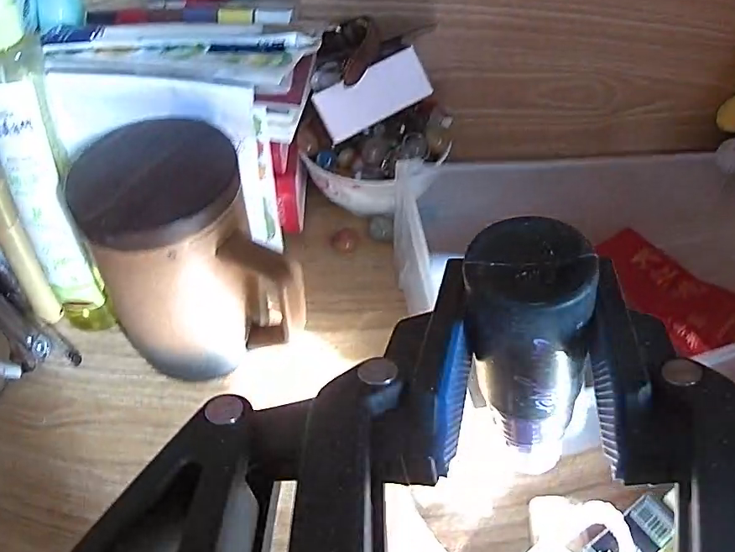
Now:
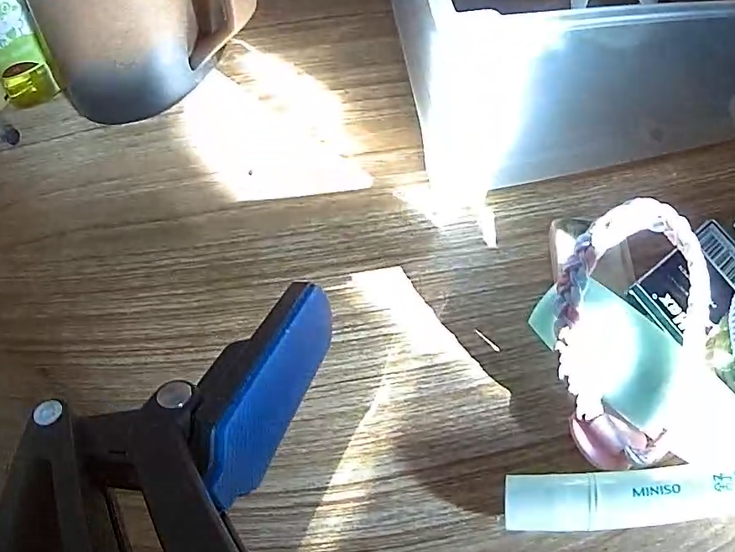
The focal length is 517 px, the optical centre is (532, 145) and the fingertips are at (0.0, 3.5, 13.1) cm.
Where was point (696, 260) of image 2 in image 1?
[624, 538]
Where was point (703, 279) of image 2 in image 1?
[628, 549]
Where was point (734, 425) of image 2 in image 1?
out of view
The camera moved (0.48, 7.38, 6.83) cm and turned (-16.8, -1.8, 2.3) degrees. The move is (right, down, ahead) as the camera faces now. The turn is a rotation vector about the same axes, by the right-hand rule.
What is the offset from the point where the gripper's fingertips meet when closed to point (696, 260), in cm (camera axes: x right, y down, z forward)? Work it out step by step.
In image 1: (624, 538)
Lens distortion: too large to triangulate
Depth by eye ≈ 13.1 cm
Right of the camera ≈ 4.4 cm
Down from the camera ≈ 3.1 cm
From the fingertips = (right, down, depth) - fingertips = (4.4, 3.1, 13.1) - (0.0, 3.5, 13.1) = (4.4, -0.4, 0.0) cm
Between the fingers? maybe
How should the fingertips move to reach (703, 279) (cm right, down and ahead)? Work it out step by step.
In image 1: (628, 549)
Lens distortion: too large to triangulate
Depth by eye ≈ 13.2 cm
Right of the camera ≈ 4.7 cm
Down from the camera ≈ 3.7 cm
From the fingertips = (right, down, depth) - fingertips = (4.7, 3.7, 13.2) - (0.0, 3.5, 13.1) = (4.7, 0.2, 0.1) cm
Between the fingers? maybe
